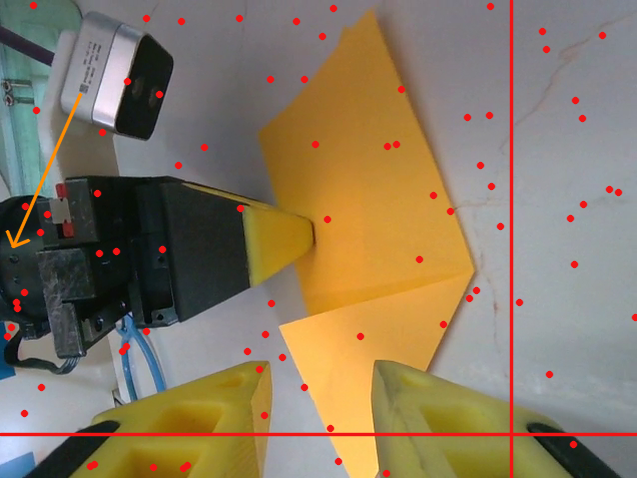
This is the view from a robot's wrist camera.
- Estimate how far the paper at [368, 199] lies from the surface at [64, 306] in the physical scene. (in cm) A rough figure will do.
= 12
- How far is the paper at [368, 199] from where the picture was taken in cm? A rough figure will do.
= 16
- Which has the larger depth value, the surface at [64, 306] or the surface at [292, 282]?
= surface at [292, 282]
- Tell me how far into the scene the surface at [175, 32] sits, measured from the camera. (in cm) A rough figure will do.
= 27
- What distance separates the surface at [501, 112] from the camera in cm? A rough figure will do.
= 12
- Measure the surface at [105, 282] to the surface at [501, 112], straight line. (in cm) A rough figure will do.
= 15
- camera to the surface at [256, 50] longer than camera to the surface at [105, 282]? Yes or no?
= yes
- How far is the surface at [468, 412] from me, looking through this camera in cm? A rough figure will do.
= 7
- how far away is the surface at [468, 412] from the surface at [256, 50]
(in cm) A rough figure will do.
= 20
